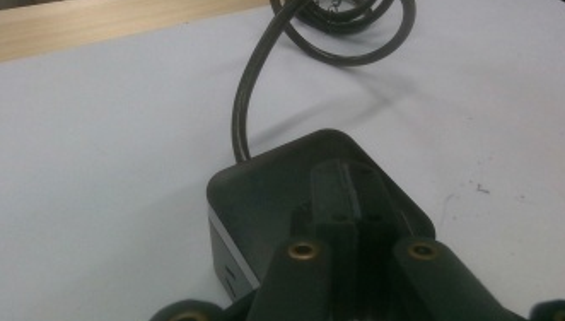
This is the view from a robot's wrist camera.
Of the point at (x=523, y=140) and the cube at (x=268, y=176), the one farther from the camera is the point at (x=523, y=140).
Of the two, the point at (x=86, y=318) and the point at (x=429, y=251), the farther is the point at (x=86, y=318).
The point at (x=103, y=260) appears at a camera distance of 16 centimeters.
Measured from the camera, the point at (x=557, y=192) is 21 centimeters away.
The distance from the camera to the point at (x=461, y=135) comes out to 24 centimeters.
The point at (x=330, y=238) sits 8 centimeters from the camera.
